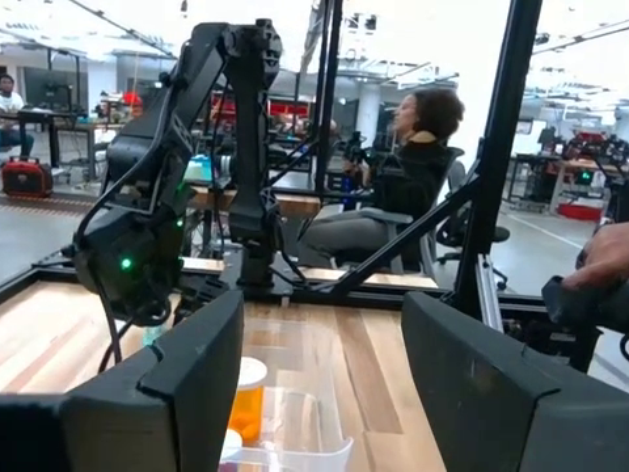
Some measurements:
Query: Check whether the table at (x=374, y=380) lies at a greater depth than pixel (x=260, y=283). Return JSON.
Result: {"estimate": false}
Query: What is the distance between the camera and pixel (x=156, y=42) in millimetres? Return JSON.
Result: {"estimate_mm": 4404}
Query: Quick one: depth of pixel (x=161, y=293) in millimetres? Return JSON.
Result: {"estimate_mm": 467}
